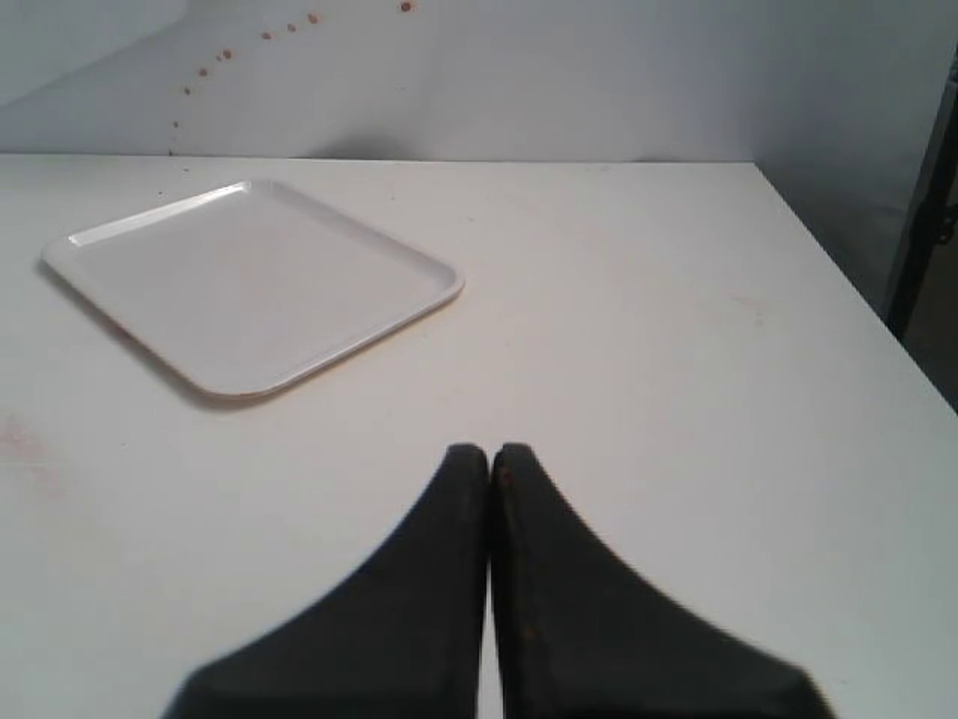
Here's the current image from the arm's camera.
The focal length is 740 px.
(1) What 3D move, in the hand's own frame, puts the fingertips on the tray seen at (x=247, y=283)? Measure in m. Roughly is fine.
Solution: 0.16m left / 0.08m down / 0.40m forward
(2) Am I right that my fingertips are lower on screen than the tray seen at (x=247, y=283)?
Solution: yes
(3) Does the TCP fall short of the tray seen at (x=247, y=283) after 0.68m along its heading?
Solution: no
